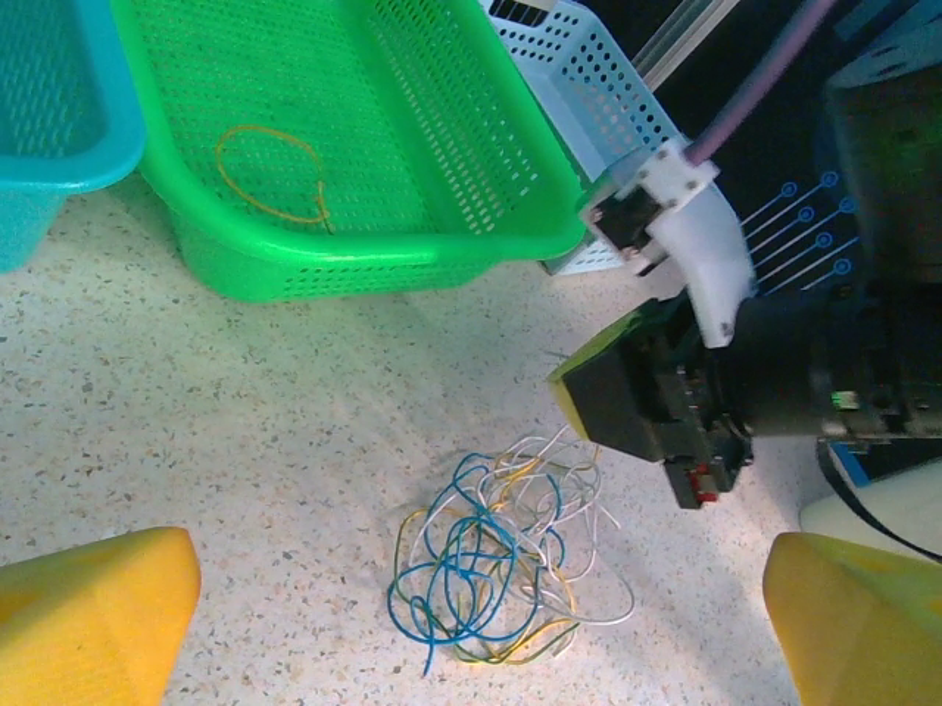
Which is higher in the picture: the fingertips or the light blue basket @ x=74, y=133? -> The light blue basket @ x=74, y=133
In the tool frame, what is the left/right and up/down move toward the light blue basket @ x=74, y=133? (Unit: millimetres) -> Left: 162 mm, up: 48 mm
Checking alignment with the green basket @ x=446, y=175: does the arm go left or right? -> Left
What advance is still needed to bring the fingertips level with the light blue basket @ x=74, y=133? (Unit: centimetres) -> Approximately 16.9 cm
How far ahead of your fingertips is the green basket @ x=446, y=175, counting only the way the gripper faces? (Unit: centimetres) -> Approximately 38.9 cm
